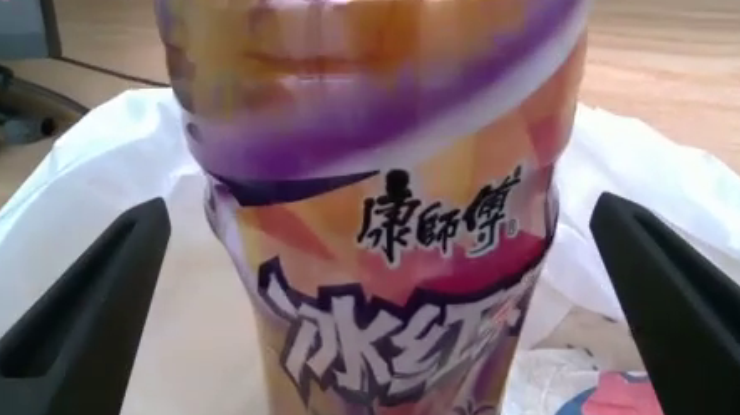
| the bottle at [389, 236] depth (from camera) | 71 millimeters |
| the surface at [714, 117] camera range | 373 millimeters |
| the surface at [509, 42] camera distance | 63 millimeters |
| the surface at [46, 256]/the bag at [698, 220] farther from lens | The bag at [698, 220] |
